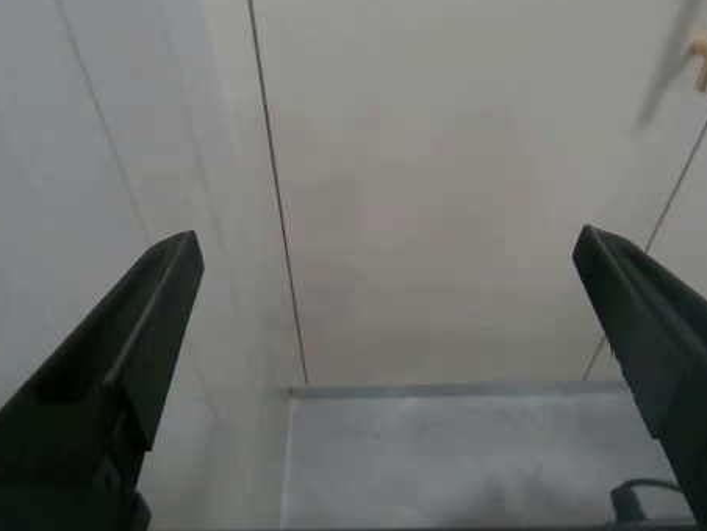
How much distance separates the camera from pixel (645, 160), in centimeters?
45.4 cm
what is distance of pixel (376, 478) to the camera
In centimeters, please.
71.6 cm
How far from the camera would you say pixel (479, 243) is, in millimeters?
538 mm
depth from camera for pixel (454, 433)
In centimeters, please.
76.0 cm
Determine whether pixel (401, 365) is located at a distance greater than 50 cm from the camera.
yes
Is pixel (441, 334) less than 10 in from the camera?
no
